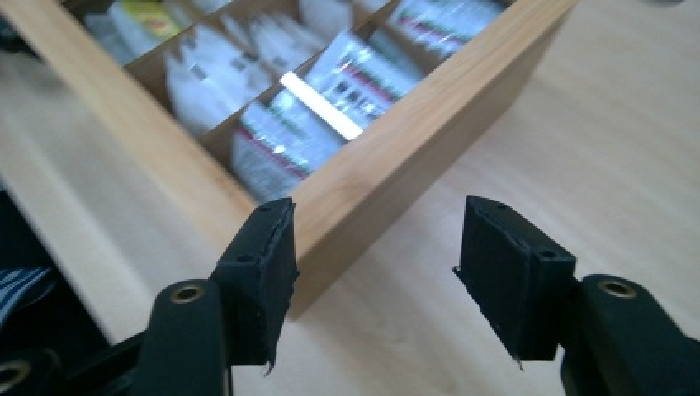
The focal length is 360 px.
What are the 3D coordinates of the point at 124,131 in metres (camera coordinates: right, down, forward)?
(-0.101, -0.030, 0.160)

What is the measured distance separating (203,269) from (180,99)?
0.332ft

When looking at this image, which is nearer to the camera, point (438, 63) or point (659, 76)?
point (438, 63)

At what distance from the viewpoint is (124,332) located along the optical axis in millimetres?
206

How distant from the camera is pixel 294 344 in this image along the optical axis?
0.20 m

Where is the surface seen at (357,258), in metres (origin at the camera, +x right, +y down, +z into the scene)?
(0.005, 0.037, 0.221)

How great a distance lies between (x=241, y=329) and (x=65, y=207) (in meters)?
0.24

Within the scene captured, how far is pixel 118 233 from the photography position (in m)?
0.23

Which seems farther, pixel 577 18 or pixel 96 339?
pixel 577 18

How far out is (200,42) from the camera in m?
0.20

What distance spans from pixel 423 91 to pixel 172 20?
17.6 centimetres

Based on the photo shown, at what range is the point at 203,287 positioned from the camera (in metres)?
0.07

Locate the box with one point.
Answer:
(395, 190)

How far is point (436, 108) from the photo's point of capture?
164mm

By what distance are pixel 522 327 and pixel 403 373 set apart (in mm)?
142

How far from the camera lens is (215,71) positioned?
0.20 metres

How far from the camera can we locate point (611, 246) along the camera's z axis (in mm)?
226

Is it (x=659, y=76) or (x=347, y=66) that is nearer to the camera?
(x=347, y=66)
